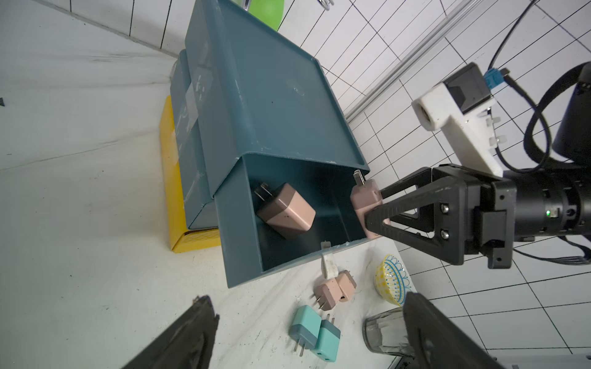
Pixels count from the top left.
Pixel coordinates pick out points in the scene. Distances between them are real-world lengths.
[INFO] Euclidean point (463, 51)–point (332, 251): 30.8 inches.
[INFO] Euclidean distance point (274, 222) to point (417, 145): 27.3 inches.
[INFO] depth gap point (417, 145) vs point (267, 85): 20.5 inches.
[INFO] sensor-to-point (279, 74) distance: 9.2 inches.
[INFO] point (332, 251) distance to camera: 7.5 inches.
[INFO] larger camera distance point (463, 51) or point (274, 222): Point (463, 51).
